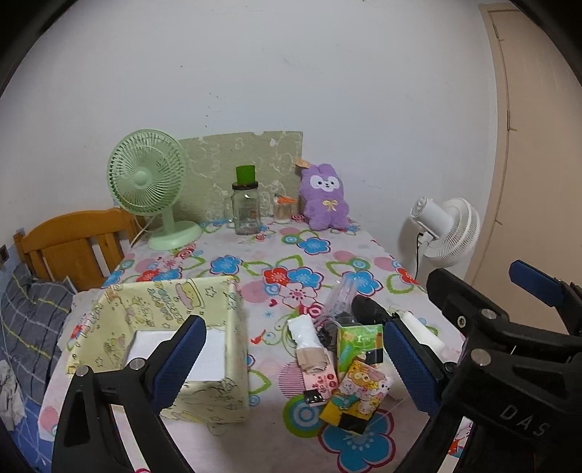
Hey, quick one: which is bigger in the real world, the purple plush rabbit or the yellow cartoon box @ (354, 401)?
The purple plush rabbit
From the camera's view, does the yellow cartoon box @ (354, 401) sit to the right or to the left of the green desk fan?
Right
Which side is the green desk fan on compared to the purple plush rabbit in the image, right or left?
Left
Camera-relative depth: does the green desk fan move closer or farther to get to the yellow cartoon box @ (354, 401)?
Closer
If someone dragged the green desk fan to the purple plush rabbit, would that drag bring the object closer to the camera or farther from it?
Farther
To bring the green desk fan over to the yellow cartoon box @ (354, 401), does the robot need to move it down or up in the image?
Down
Looking at the picture, is the yellow cartoon box @ (354, 401) down or up from the purple plush rabbit? Just say which.
Down
